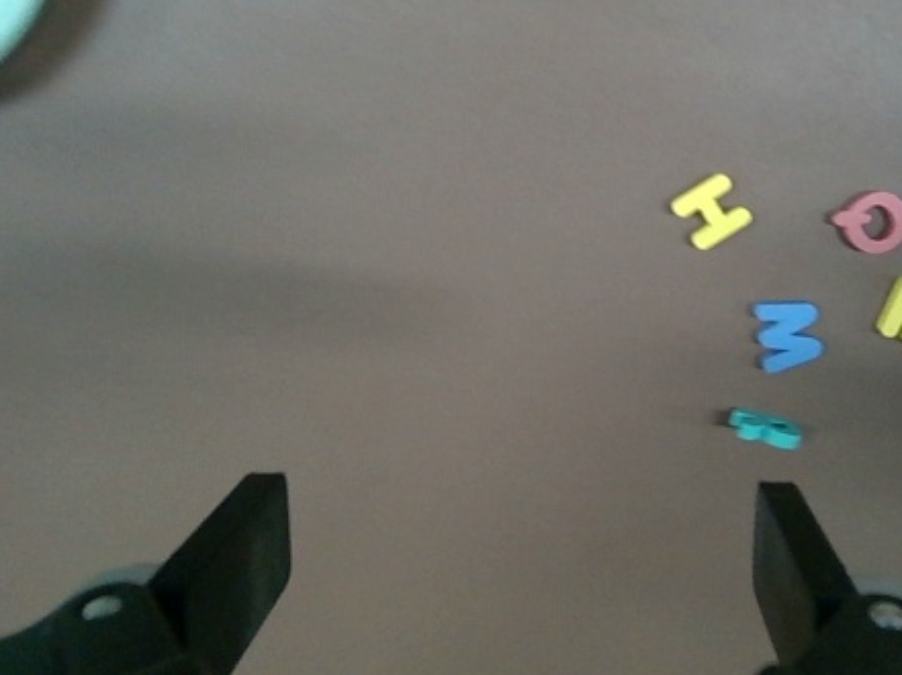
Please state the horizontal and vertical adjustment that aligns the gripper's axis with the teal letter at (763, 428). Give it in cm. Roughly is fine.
right 11, then down 7
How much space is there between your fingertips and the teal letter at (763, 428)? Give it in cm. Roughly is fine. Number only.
28
